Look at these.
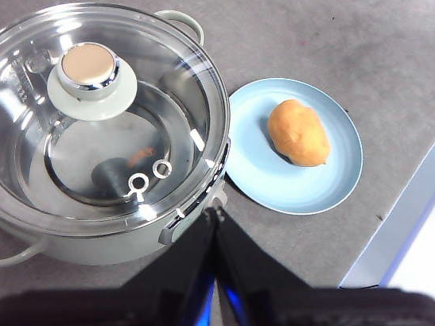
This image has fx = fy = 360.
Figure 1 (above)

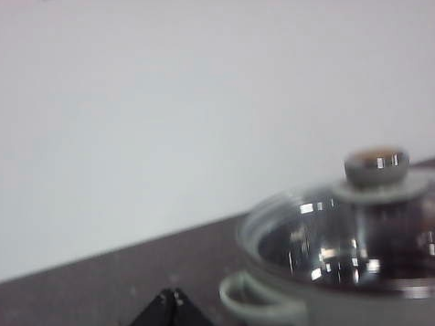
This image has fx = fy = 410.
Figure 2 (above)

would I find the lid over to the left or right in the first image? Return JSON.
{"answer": "left"}
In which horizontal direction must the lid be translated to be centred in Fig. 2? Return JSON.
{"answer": "left"}
